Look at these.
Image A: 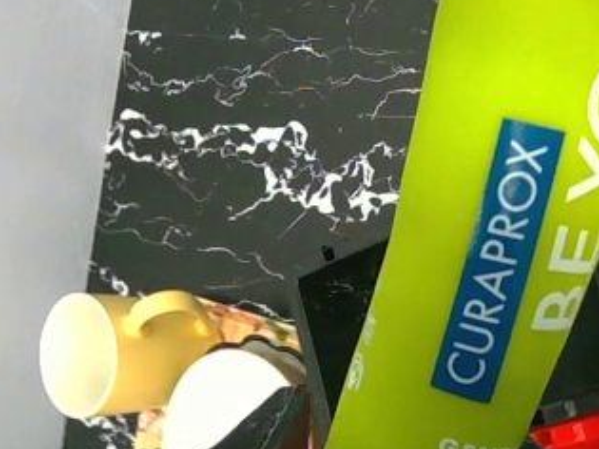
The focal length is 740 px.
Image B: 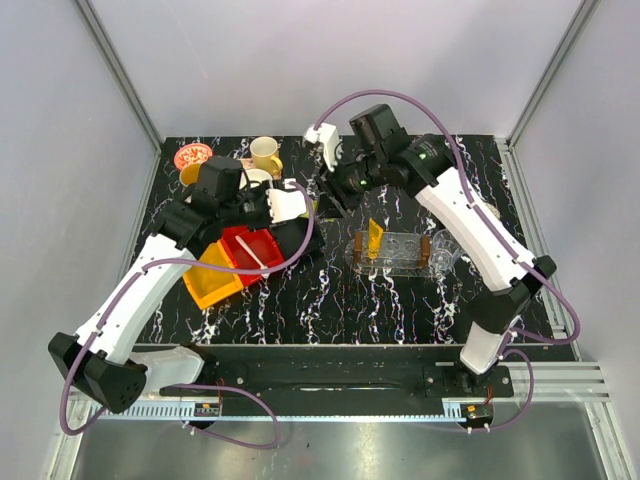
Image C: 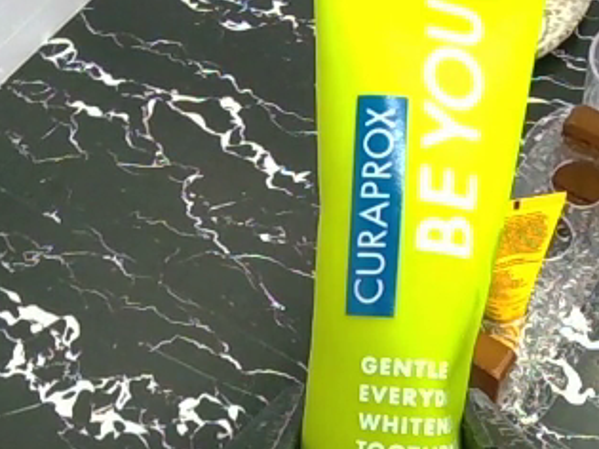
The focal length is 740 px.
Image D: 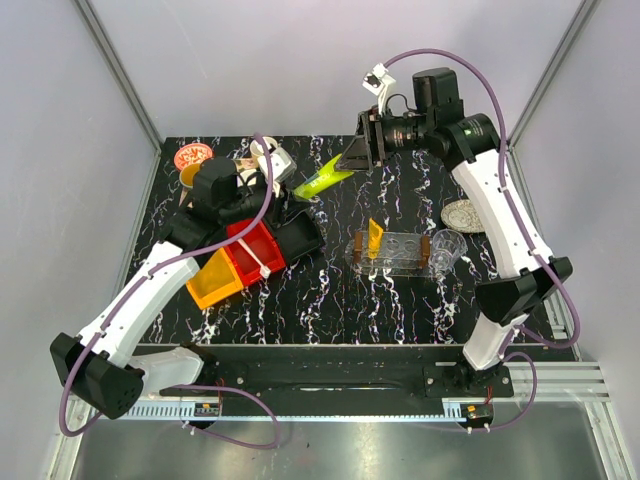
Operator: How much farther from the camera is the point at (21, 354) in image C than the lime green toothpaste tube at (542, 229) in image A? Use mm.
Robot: 443 mm
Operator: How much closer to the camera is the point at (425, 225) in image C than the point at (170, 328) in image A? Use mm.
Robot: 397 mm
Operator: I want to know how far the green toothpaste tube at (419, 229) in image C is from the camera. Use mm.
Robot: 105 mm
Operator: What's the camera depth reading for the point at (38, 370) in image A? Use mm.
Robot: 649 mm
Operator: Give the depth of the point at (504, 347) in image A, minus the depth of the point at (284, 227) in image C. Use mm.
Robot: -464 mm
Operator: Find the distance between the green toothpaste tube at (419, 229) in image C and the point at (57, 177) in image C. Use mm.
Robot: 539 mm
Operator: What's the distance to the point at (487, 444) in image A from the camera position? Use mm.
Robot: 86 mm
